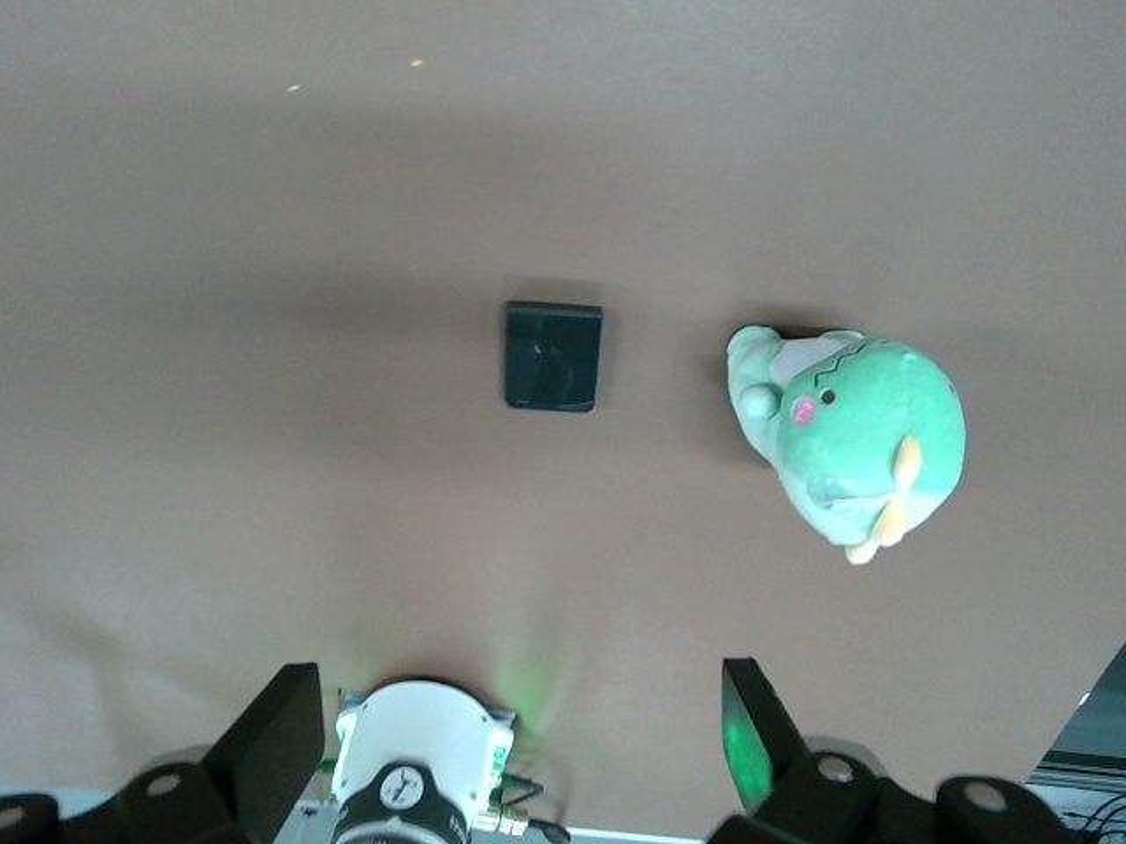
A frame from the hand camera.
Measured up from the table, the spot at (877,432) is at 6.7 inches.
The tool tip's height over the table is 14.8 inches.
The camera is 19.3 inches above the table.
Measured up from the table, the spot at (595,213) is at 0.0 inches.
